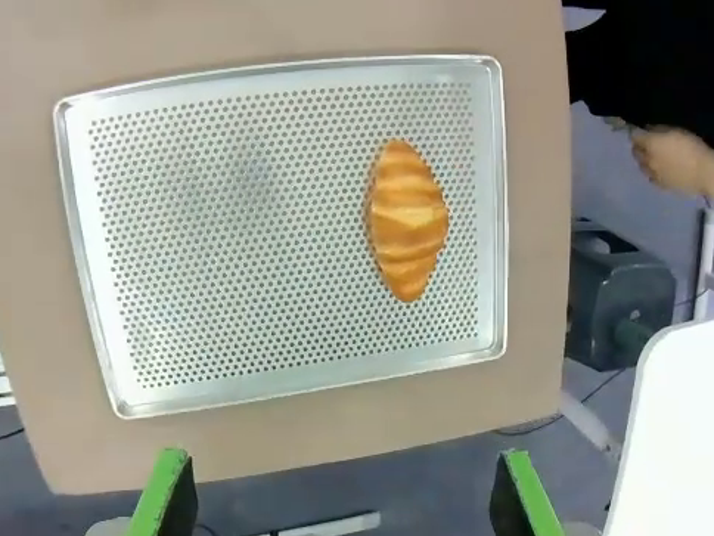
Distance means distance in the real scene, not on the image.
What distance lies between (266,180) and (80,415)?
30.1 cm

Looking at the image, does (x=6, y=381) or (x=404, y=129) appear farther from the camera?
(x=6, y=381)

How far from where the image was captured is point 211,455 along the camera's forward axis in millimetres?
520

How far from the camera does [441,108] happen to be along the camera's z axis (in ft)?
1.579

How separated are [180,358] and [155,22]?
309mm

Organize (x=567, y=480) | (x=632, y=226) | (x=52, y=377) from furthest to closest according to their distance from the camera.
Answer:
(x=567, y=480)
(x=632, y=226)
(x=52, y=377)

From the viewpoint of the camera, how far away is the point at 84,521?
4.796ft

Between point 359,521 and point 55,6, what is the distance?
166.1cm

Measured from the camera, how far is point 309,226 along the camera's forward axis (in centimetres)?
48.3

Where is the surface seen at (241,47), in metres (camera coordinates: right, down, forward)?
(-0.099, -0.192, 0.432)

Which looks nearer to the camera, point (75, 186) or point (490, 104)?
point (75, 186)

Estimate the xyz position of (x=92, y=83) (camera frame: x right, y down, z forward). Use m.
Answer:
(-0.228, -0.165, 0.410)

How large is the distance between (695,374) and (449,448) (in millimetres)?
1119

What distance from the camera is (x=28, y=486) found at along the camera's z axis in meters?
1.392

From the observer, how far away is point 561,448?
1.759 meters

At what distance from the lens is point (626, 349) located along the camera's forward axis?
113.0 centimetres

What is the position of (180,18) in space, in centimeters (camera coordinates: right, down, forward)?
(-15.0, -21.9, 41.4)

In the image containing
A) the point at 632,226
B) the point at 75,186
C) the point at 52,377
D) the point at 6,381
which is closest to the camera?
the point at 75,186

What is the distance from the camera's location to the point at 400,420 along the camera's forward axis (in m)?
0.554

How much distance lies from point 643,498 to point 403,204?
61.3 centimetres

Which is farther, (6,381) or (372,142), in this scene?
(6,381)

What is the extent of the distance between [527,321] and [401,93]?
27.1 cm

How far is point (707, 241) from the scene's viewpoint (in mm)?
1645
